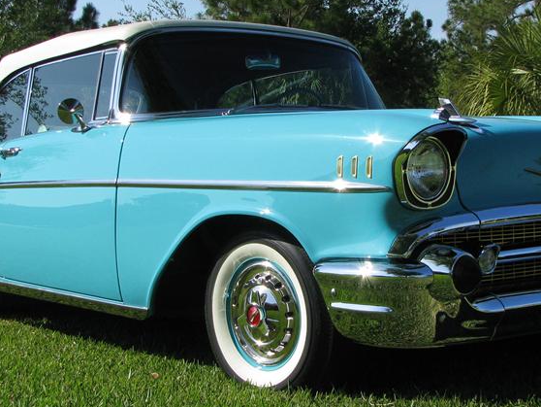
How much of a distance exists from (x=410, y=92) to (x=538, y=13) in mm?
20957

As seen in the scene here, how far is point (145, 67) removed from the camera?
155 inches

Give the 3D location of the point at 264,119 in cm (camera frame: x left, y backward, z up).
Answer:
(2, -325, 33)

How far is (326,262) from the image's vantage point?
9.52 ft

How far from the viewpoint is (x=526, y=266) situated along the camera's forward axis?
117 inches

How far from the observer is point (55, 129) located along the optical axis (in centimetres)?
430

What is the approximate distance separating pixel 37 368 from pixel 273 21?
24.5 m

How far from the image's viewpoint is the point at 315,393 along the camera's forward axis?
3154 millimetres

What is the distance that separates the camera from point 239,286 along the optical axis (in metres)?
3.35

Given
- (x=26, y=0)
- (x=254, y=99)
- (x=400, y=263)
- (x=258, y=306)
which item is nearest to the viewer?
(x=400, y=263)

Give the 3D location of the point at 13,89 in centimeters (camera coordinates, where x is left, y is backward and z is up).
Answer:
(152, -488, 67)

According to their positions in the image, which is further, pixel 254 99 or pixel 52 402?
pixel 254 99

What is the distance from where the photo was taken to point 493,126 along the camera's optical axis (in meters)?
3.08

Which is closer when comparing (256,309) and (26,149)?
(256,309)

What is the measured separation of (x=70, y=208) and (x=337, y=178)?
1.61 m

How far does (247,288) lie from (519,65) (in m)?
9.13

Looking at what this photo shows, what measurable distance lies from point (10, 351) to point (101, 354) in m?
0.48

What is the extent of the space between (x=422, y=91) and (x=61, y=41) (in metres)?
29.4

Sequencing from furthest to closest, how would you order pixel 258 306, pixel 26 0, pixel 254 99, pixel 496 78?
pixel 26 0 → pixel 496 78 → pixel 254 99 → pixel 258 306

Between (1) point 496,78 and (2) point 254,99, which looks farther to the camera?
(1) point 496,78

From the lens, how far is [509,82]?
11.3 metres

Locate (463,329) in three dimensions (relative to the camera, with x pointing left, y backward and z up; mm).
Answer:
(-654, -2766, -426)

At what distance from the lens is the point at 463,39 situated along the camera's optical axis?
4637 centimetres
